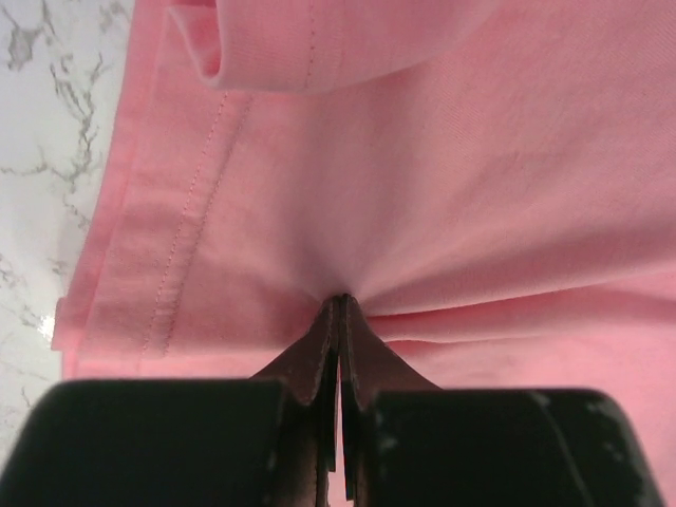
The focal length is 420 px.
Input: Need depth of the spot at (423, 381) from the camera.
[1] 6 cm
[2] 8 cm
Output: [2]
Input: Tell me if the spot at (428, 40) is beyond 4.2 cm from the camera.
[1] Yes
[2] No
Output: [1]
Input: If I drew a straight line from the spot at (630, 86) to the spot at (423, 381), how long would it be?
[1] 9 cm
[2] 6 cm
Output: [1]
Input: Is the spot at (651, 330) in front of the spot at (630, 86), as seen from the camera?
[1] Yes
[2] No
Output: [2]
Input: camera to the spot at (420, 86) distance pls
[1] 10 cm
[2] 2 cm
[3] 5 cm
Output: [1]
